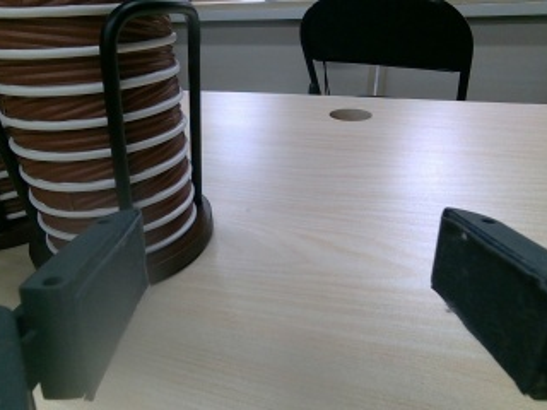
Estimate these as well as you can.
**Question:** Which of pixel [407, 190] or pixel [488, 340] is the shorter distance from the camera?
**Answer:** Pixel [488, 340].

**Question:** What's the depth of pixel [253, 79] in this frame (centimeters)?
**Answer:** 166.4 cm.

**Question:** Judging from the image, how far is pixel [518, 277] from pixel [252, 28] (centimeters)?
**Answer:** 167.3 cm.

